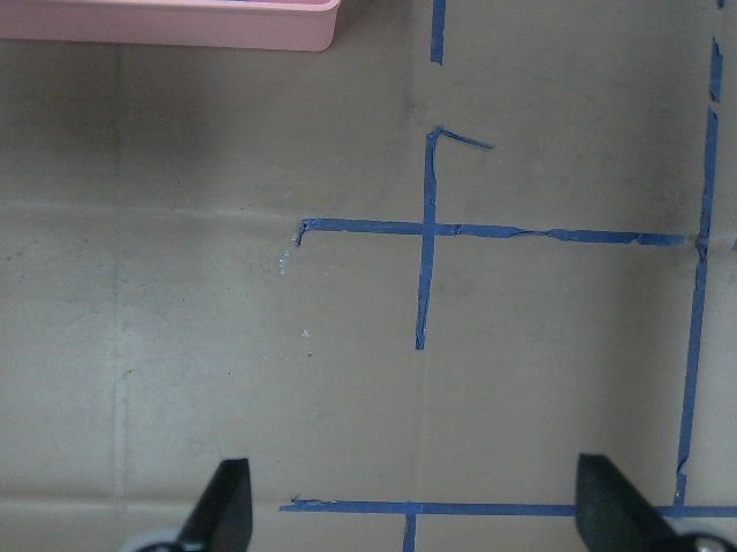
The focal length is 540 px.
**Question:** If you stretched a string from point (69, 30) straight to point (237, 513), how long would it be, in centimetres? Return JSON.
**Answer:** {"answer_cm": 39.0}

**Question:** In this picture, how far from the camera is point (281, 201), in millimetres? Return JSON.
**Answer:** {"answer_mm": 439}

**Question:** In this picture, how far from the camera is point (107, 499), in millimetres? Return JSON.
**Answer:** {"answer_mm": 450}

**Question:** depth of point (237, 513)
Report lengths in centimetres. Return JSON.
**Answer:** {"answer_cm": 13.2}

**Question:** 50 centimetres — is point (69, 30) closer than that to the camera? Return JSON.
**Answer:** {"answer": true}

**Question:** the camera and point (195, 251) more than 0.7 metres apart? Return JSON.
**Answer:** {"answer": false}

